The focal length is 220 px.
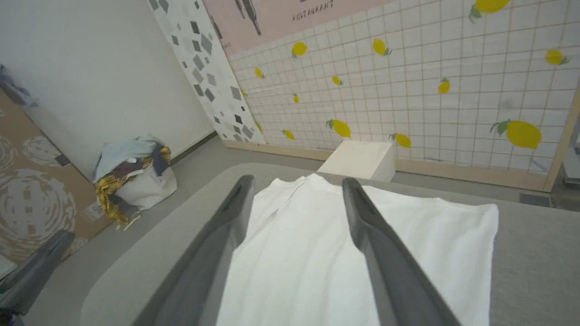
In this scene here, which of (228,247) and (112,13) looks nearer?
(228,247)

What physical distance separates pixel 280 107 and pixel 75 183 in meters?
1.248

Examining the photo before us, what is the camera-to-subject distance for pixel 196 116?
2066mm

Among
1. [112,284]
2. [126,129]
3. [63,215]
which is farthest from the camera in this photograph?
[126,129]

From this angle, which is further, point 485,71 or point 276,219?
point 485,71

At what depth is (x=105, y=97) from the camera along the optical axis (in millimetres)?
1518

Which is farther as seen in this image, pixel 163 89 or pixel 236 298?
pixel 163 89

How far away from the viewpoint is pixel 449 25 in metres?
0.579

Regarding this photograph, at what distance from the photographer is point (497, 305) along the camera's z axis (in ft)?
0.676

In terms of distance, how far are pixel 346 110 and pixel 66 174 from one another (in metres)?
1.531

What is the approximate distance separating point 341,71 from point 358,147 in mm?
315

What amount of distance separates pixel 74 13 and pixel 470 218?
2.129 metres

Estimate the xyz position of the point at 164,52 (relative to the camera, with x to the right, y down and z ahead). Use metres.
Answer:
(-0.995, -0.872, 1.743)

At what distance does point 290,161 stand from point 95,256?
4.007 feet

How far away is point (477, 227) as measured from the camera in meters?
0.281

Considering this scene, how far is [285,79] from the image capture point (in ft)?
3.408

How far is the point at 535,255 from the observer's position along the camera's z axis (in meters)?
0.232

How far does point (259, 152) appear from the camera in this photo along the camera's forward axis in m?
1.600

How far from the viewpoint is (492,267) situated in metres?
0.236

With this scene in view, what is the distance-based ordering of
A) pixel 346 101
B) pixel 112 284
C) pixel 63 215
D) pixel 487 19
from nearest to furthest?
pixel 112 284
pixel 487 19
pixel 346 101
pixel 63 215

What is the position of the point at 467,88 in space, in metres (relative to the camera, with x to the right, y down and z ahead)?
(0.514, -0.214, 0.635)

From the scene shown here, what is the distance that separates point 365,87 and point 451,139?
343 mm

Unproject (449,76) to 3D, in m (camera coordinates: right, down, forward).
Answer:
(0.469, -0.253, 0.647)
